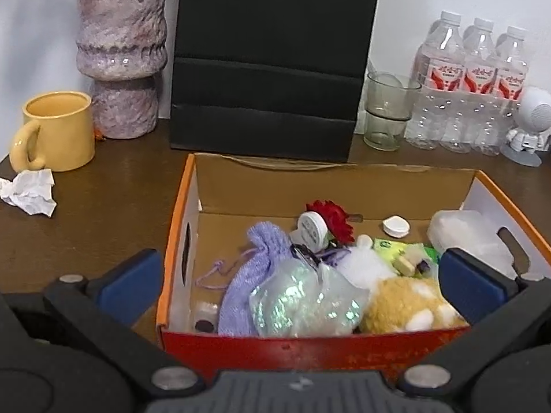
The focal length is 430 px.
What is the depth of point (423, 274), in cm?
36.2
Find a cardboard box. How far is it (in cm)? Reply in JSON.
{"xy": [225, 193], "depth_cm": 45.1}
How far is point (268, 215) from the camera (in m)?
0.470
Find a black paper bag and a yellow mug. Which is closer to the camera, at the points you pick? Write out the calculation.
Black paper bag: pixel (276, 5), depth ≈ 53.0 cm
Yellow mug: pixel (55, 138), depth ≈ 46.6 cm
Compare the depths: 46.6 < 53.0
Closer: yellow mug
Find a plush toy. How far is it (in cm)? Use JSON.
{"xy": [405, 305], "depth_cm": 29.1}
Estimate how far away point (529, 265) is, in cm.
36.9
